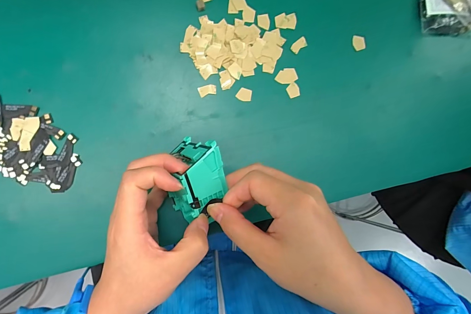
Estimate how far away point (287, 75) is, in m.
0.300
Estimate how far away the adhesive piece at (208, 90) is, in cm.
29.2
